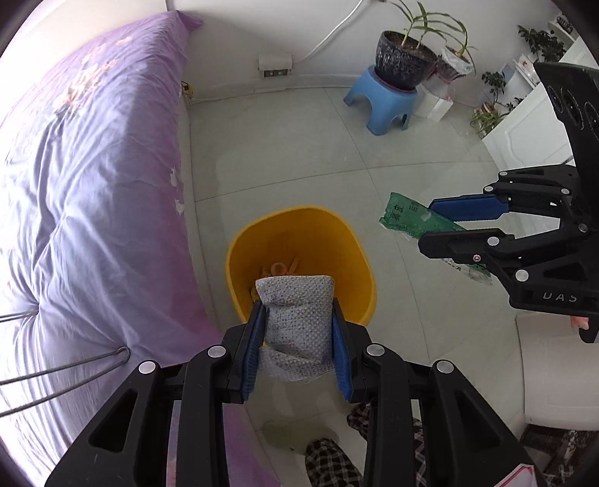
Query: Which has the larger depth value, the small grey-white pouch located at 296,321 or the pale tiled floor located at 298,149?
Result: My answer is the pale tiled floor.
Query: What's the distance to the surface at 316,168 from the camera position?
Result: That's 33.1 inches.
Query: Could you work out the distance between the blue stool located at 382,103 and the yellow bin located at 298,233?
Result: Around 29.0 inches, point to point.
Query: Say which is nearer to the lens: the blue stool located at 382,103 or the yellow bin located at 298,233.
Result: Closer: the yellow bin
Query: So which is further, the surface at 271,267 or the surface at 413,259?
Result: The surface at 413,259, it's more distant.
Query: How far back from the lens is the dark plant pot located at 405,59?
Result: It's roughly 22.8 inches from the lens.
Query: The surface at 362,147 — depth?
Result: Approximately 35.5 inches.
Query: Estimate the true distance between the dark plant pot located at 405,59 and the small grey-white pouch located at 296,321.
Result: Roughly 36.2 inches.
